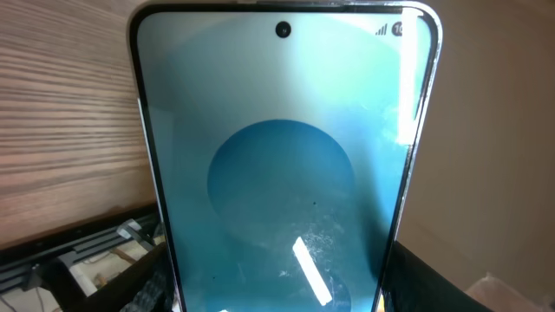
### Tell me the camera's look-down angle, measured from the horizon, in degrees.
17

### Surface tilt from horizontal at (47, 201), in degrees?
0

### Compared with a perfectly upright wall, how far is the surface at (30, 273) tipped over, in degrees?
84

